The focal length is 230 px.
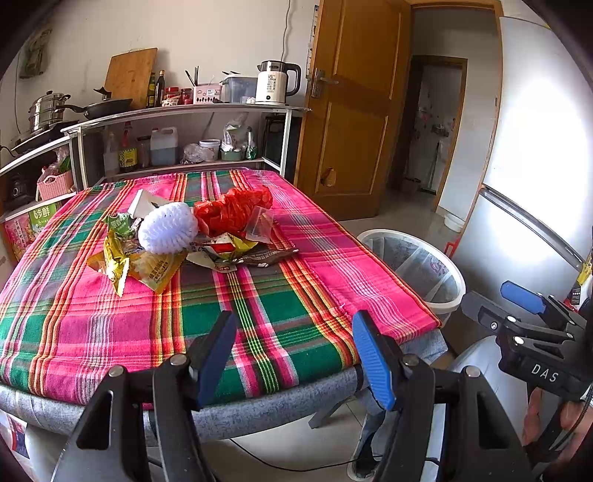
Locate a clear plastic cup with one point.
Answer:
(259,223)

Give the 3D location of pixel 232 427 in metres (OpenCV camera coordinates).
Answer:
(-0.041, 0.118, 0.119)

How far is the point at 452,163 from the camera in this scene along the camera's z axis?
1.905 meters

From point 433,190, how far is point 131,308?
13.069ft

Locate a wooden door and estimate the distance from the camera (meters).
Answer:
(352, 111), 1.138 meters

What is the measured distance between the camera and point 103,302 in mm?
170

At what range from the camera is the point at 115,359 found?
5.06 inches

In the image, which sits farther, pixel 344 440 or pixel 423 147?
pixel 423 147

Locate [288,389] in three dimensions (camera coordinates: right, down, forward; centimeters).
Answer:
(-0.3, 9.6, 14.3)

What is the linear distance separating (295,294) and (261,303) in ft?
0.119

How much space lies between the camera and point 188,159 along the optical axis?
1.093 m

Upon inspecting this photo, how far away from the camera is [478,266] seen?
0.599m

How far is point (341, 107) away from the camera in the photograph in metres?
1.094

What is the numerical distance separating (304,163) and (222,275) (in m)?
1.128

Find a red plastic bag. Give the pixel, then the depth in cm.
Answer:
(232, 210), 25.0 cm

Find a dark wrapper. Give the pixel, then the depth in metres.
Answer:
(259, 256), 0.259 metres

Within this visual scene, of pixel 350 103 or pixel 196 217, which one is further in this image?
pixel 350 103

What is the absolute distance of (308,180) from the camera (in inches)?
50.91

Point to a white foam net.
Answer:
[169, 228]

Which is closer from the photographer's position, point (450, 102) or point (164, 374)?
point (164, 374)

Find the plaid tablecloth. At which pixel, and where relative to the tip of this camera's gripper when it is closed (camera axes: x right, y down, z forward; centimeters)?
[282, 304], offset (-1.0, 1.2, 8.1)

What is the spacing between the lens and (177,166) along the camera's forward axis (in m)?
1.062

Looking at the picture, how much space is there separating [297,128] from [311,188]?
379mm
